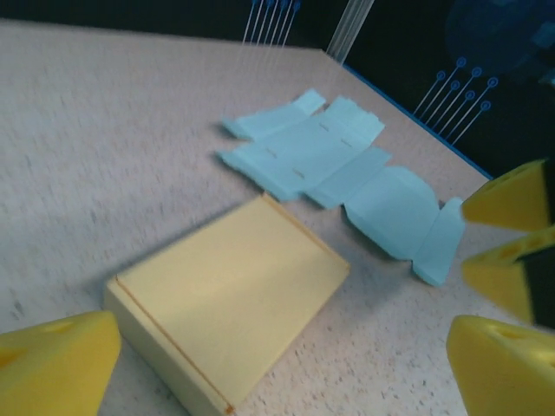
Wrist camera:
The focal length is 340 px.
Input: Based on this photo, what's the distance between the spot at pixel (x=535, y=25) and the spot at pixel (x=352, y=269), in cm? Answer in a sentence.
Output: The distance of the spot at pixel (x=535, y=25) from the spot at pixel (x=352, y=269) is about 56.9 cm.
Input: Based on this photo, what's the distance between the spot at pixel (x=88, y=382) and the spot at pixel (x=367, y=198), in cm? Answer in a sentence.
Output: The distance of the spot at pixel (x=88, y=382) from the spot at pixel (x=367, y=198) is about 38.8 cm.
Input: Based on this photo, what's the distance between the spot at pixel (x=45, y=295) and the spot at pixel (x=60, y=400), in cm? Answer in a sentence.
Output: The distance of the spot at pixel (x=45, y=295) from the spot at pixel (x=60, y=400) is about 18.3 cm.
